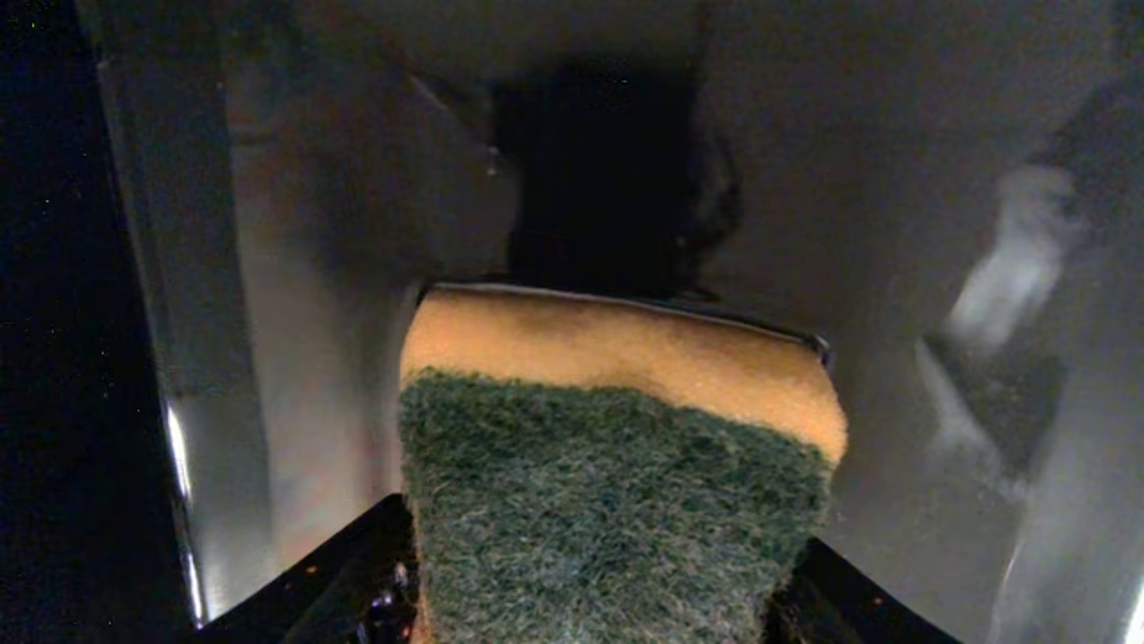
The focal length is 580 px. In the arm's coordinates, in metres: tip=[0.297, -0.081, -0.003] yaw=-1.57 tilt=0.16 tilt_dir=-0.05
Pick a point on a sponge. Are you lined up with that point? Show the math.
Sponge: at (608, 449)
Going straight down, the gripper lands at: (571, 528)
Offset right in the picture ≈ 0.004 m
Offset up in the picture ≈ 0.026 m
Picture right, in the arm's axes = (cos(yaw), sin(yaw)) = (cos(-1.57), sin(-1.57)) = (0.001, -1.000)
Picture up, in the arm's axes = (-sin(yaw), cos(yaw)) = (1.000, 0.001)
Move = offset right × picture right + offset up × picture up = 0.004 × (0.001, -1.000) + 0.026 × (1.000, 0.001) = (0.026, -0.004) m
Goal = tip + move = (0.297, -0.081) + (0.026, -0.004) = (0.323, -0.085) m
Length of the move = √(0.026² + (-0.004)²) = 0.026 m
Lined up (within 0.02 m)? 0.026 ≥ 0.02, so no
